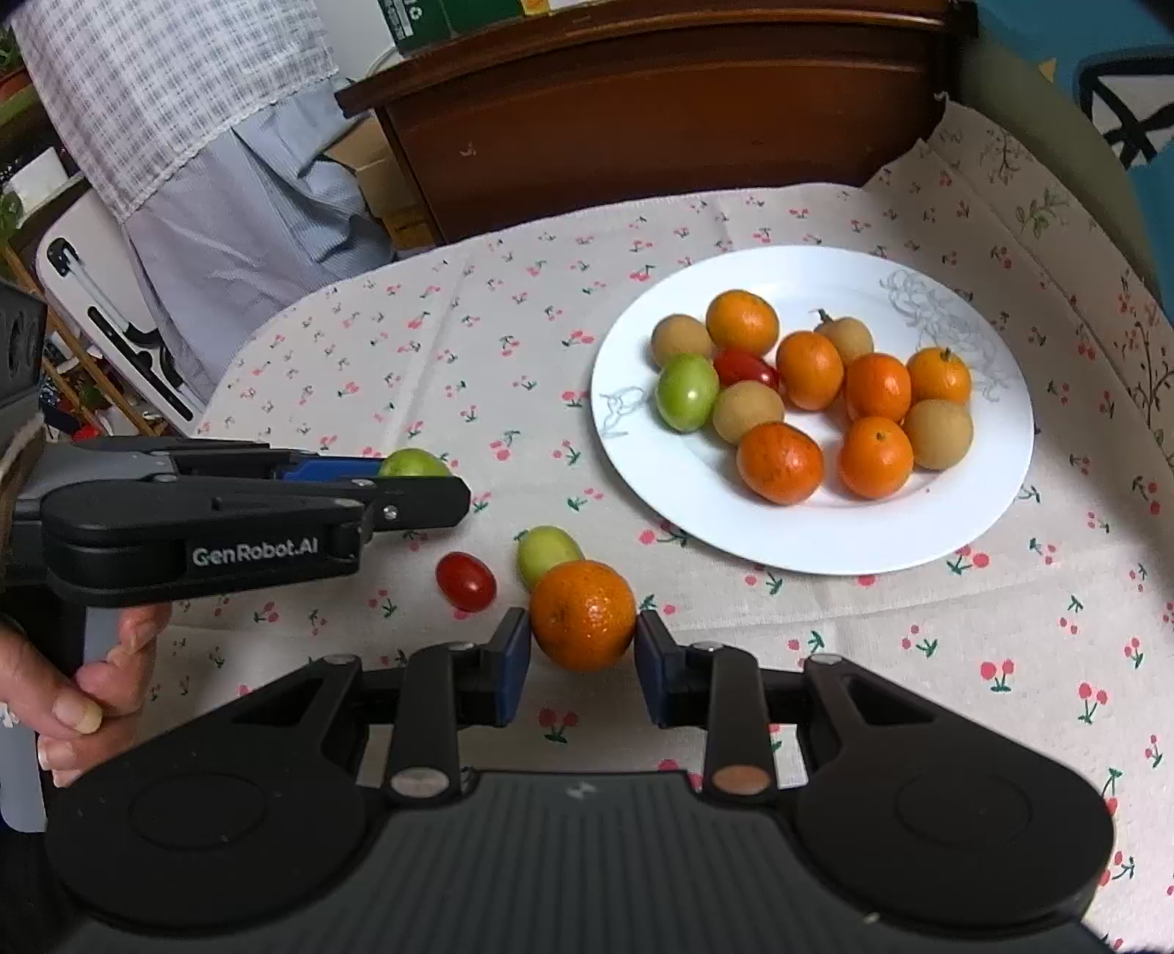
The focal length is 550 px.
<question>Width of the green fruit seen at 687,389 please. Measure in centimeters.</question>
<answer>2.4 cm</answer>
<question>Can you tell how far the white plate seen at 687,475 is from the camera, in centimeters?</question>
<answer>20.7 cm</answer>
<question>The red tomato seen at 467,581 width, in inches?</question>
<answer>1.0 in</answer>
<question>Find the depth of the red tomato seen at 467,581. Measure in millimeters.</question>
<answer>201 mm</answer>
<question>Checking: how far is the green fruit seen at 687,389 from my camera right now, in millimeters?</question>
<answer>212 mm</answer>
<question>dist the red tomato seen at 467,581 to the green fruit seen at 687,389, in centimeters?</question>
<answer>11.4 cm</answer>
